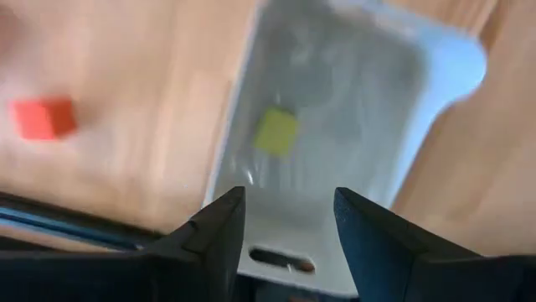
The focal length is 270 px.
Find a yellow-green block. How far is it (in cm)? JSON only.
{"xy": [278, 128], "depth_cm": 23.2}
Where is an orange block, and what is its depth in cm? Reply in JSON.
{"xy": [43, 116], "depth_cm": 21.5}
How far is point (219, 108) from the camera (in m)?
0.239
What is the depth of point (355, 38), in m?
0.215
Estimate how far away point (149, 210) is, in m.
0.273
